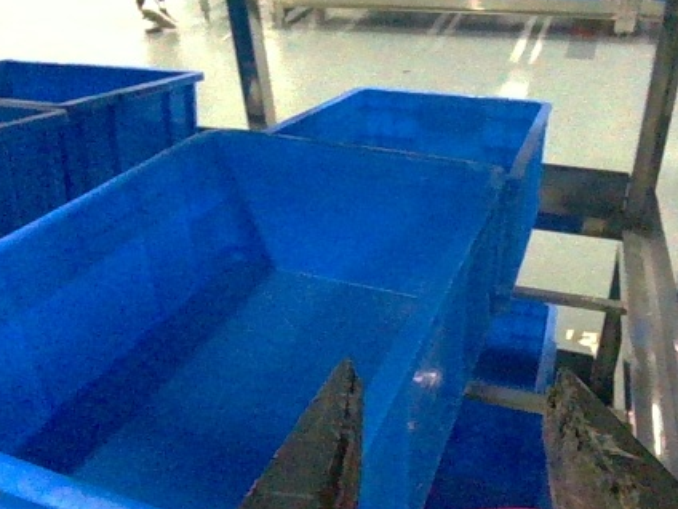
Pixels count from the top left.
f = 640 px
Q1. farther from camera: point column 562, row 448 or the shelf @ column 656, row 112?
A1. the shelf @ column 656, row 112

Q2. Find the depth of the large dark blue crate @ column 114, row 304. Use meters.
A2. approx. 0.579 m

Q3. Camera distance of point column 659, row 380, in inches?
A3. approx. 23.4 in

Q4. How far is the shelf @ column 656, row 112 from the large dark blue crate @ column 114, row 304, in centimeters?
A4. approx. 73.5 cm

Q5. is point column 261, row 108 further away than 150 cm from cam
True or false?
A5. false

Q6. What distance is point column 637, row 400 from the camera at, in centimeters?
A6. approx. 57.8 cm

